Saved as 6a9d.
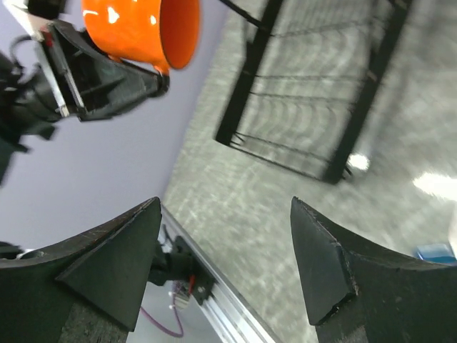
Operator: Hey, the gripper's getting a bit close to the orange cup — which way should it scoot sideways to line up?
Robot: left
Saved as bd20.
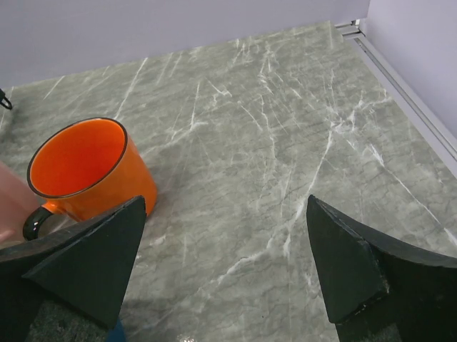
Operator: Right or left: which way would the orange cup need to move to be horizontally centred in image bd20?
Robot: right
